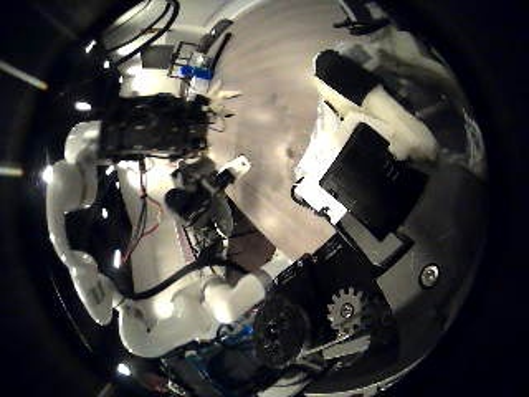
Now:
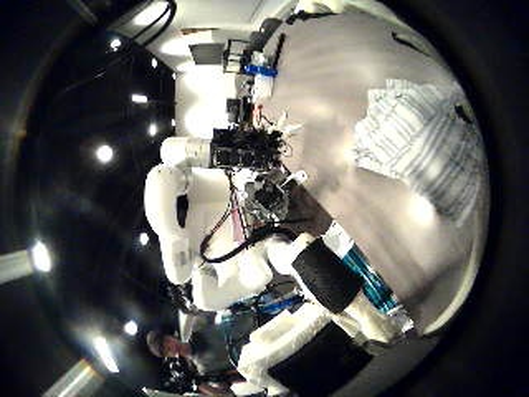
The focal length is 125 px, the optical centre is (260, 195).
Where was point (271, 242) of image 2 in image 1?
[205, 284]
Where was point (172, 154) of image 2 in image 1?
moved
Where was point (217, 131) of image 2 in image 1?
moved
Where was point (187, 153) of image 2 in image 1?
moved
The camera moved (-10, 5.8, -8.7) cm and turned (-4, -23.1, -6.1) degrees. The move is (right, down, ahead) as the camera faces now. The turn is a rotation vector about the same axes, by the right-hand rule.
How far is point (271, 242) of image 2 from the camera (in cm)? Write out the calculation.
Match in image 1: (205, 284)
Lens distortion: too large to triangulate
Depth by eye ≈ 46.6 cm
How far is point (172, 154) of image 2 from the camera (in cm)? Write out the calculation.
Match in image 1: it moved, so can't triangulate
Depth by eye ≈ 23.4 cm
